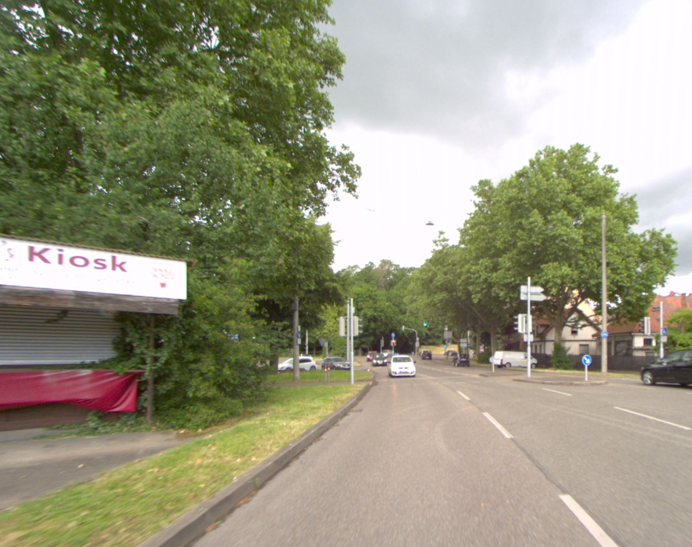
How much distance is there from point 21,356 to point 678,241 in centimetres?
3848

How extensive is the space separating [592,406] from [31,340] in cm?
1175

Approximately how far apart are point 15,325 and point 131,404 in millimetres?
1983

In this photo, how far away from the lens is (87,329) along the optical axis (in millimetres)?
8049

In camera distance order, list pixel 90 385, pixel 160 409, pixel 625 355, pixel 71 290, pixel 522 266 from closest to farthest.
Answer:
pixel 71 290
pixel 90 385
pixel 160 409
pixel 522 266
pixel 625 355

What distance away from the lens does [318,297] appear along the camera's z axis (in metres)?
31.5

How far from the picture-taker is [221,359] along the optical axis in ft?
29.0

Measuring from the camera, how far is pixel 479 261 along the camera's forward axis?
3836 centimetres

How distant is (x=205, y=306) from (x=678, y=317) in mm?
27981

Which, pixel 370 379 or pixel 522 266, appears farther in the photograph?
pixel 522 266

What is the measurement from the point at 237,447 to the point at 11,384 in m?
3.19

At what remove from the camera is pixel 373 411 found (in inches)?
445

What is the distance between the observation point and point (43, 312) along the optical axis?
6333mm

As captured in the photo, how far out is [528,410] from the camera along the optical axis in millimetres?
9501

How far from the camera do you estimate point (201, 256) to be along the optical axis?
10751 millimetres

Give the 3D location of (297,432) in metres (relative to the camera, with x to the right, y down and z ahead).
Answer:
(-0.88, 3.04, 7.93)

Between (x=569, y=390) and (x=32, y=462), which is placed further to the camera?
(x=569, y=390)

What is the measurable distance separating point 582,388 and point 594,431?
8635 millimetres

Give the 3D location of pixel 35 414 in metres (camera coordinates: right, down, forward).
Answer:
(-4.52, 2.19, 7.09)

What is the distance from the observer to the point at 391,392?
1665 centimetres

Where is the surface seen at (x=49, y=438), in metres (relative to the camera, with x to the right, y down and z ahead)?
(-4.60, 2.69, 7.43)

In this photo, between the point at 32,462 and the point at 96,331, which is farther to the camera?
the point at 96,331

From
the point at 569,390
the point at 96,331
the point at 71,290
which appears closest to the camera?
the point at 71,290
